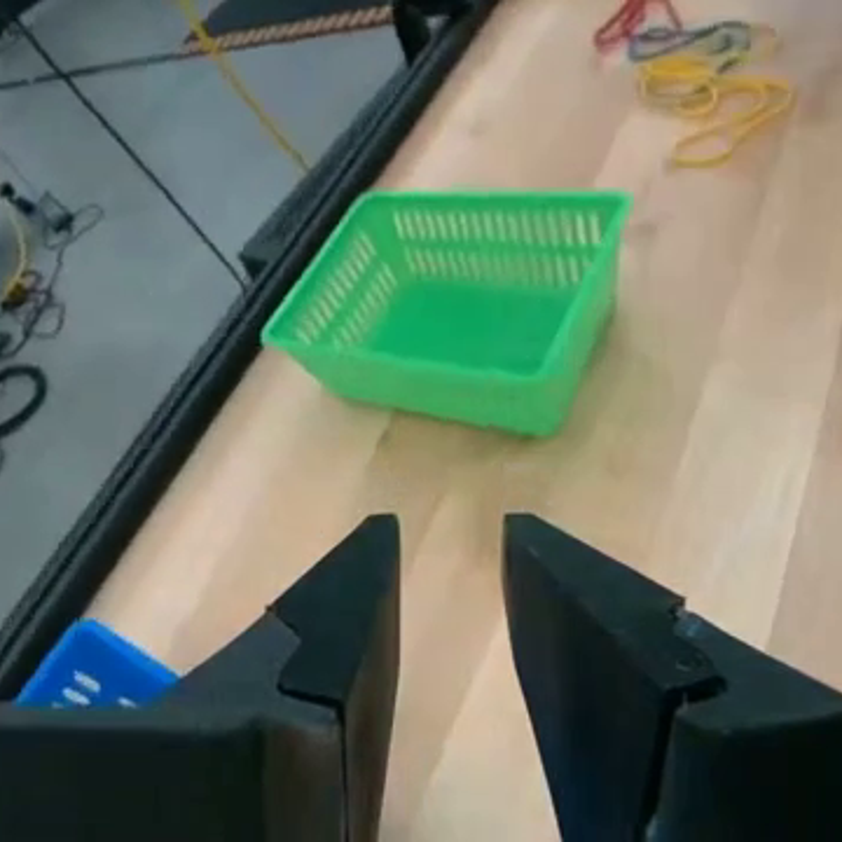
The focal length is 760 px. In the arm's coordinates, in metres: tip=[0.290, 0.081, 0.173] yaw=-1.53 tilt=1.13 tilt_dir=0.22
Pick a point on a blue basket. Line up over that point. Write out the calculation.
Blue basket: at (99, 674)
Where the gripper would land: below the image
Offset right in the image ≈ -0.189 m
Offset up in the image ≈ 0.077 m
Image right, in the arm's axes = (cos(yaw), sin(yaw)) = (cos(-1.53), sin(-1.53)) = (0.041, -0.999)
Image up, in the arm's axes = (-sin(yaw), cos(yaw)) = (0.999, 0.041)
Move = offset right × image right + offset up × image up = -0.189 × (0.041, -0.999) + 0.077 × (0.999, 0.041) = (0.069, 0.192) m
Goal = tip + move = (0.290, 0.081) + (0.069, 0.192) = (0.359, 0.273) m
Length of the move = √(0.069² + 0.192²) = 0.204 m
Already lined up (within 0.02 m)? 0.204 ≥ 0.02, so no
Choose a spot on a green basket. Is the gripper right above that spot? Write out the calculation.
Green basket: at (440, 316)
Where the gripper would land: below the image
Offset right in the image ≈ -0.040 m
Offset up in the image ≈ 0.266 m
Image right, in the arm's axes = (cos(yaw), sin(yaw)) = (cos(-1.53), sin(-1.53)) = (0.041, -0.999)
Image up, in the arm's axes = (-sin(yaw), cos(yaw)) = (0.999, 0.041)
Move = offset right × image right + offset up × image up = -0.040 × (0.041, -0.999) + 0.266 × (0.999, 0.041) = (0.264, 0.051) m
Goal = tip + move = (0.290, 0.081) + (0.264, 0.051) = (0.554, 0.132) m
Length of the move = √(0.264² + 0.051²) = 0.269 m
Lined up (within 0.02 m)? 0.269 ≥ 0.02, so no
